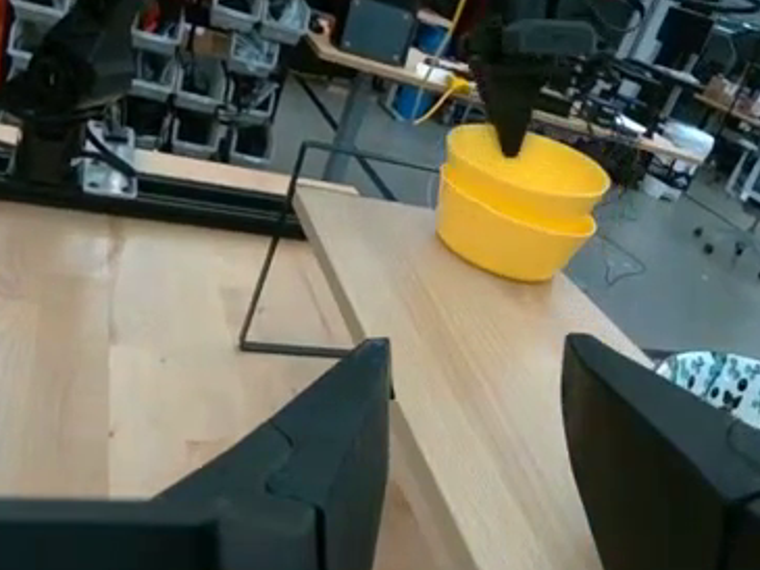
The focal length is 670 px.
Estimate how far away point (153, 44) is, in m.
2.15
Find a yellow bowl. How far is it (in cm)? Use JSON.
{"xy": [519, 250], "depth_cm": 44.1}
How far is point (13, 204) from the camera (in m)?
0.61
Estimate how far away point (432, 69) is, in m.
2.64
